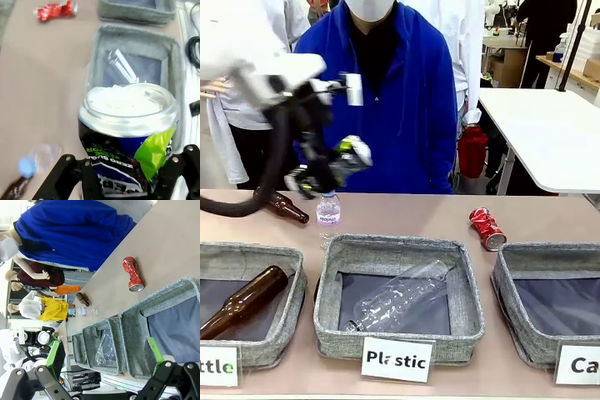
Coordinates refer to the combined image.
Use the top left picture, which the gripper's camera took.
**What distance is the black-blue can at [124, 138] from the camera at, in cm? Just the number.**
8.5

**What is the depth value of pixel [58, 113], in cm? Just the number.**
38.9

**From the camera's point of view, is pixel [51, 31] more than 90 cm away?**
No

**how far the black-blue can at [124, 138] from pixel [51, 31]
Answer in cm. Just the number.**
42.4

